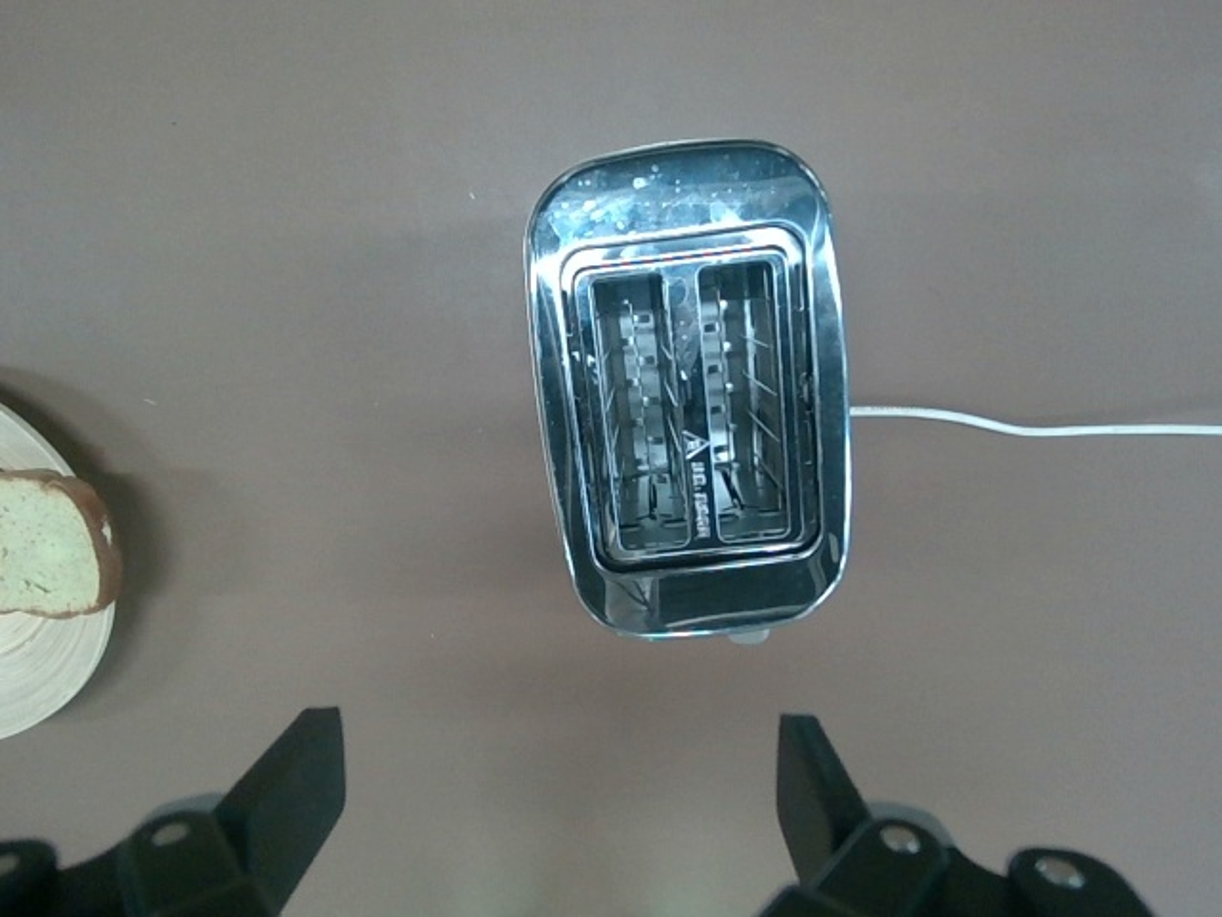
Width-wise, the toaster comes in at 0.152 meters.
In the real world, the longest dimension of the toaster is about 0.244 meters.
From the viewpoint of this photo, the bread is 0.529 meters away.
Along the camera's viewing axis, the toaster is 0.368 meters out.
